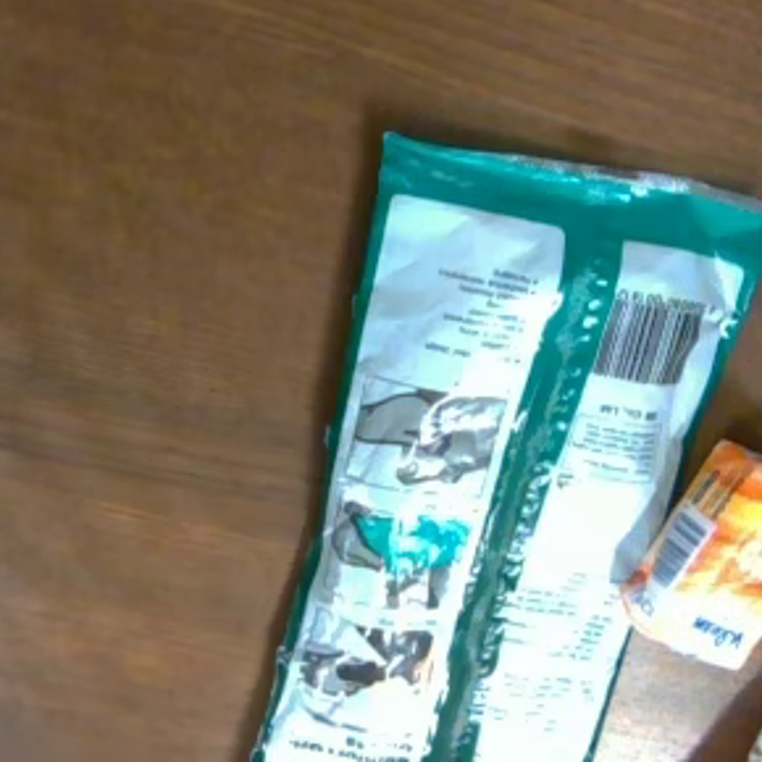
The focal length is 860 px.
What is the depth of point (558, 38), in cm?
28.1
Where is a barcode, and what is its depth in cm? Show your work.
Position in the image: (655, 324)
Opposite edges: (639, 381), (660, 297)
Size in pixels = sqrt((660 - 639)^2 + (381 - 297)^2) = 87 px
Actual size: about 3.0 cm
Depth = focal length * actual size / size in pixels = 860 * 3.0 / 87 = 29.7 cm
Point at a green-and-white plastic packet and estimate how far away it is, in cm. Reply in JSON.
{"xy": [560, 277], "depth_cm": 28.1}
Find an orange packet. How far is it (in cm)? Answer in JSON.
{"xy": [723, 568], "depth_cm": 29.9}
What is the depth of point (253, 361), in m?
0.304
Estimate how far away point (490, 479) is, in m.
0.301
